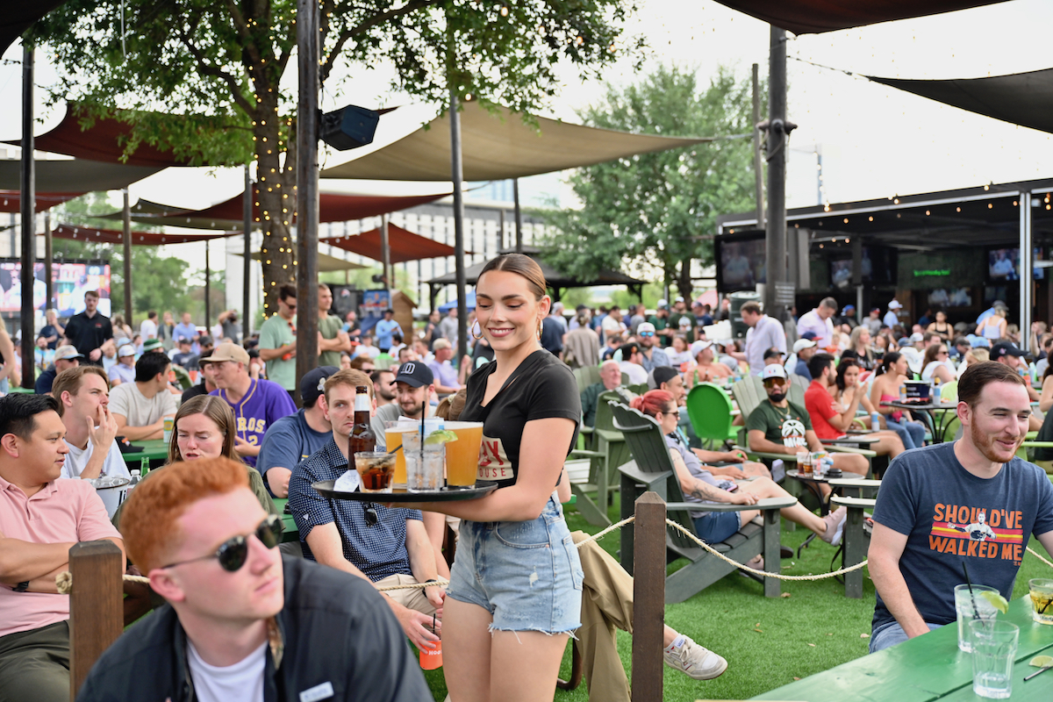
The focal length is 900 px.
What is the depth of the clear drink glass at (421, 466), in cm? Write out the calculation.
Endpoints: (417, 433), (417, 491)
Actual size ≈ 11.6 cm
Size in the image = 491 - 433 = 58 px
Depth = focal length * actual size / size in the image = 900 * 11.6 / 58 = 180.0 cm
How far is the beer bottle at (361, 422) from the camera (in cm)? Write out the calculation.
Endpoints: (364, 386), (348, 466)
Actual size ≈ 27.5 cm
Size in the image = sqrt((364 - 348)^2 + (466 - 386)^2) = 82 px
Depth = focal length * actual size / size in the image = 900 * 27.5 / 82 = 301.8 cm
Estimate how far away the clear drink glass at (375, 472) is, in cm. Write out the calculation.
Endpoints: (354, 462), (396, 462)
Actual size ≈ 8.4 cm
Size in the image = 396 - 354 = 42 px
Depth = focal length * actual size / size in the image = 900 * 8.4 / 42 = 180.0 cm
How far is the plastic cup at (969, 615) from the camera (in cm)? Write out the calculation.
Endpoints: (963, 583), (968, 652)
Actual size ≈ 15.7 cm
Size in the image = sqrt((968 - 963)^2 + (652 - 583)^2) = 69 px
Depth = focal length * actual size / size in the image = 900 * 15.7 / 69 = 204.8 cm
